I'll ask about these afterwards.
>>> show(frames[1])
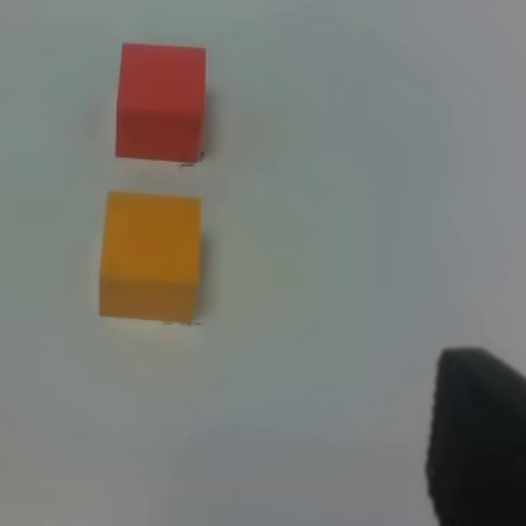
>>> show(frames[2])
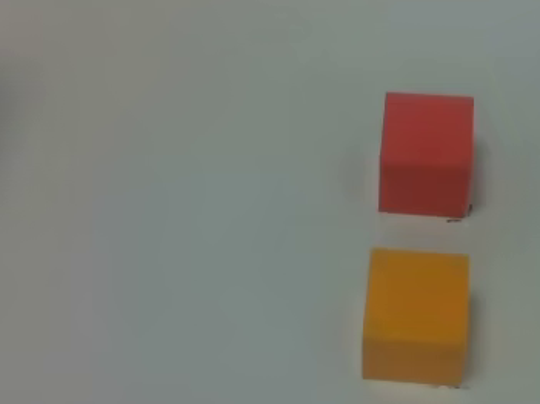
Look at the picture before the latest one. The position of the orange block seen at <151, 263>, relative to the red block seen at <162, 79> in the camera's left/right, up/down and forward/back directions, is 1 centimeter left, 8 centimeters down and 5 centimeters back.
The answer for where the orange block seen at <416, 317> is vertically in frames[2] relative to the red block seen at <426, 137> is down.
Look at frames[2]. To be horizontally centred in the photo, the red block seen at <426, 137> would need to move left.
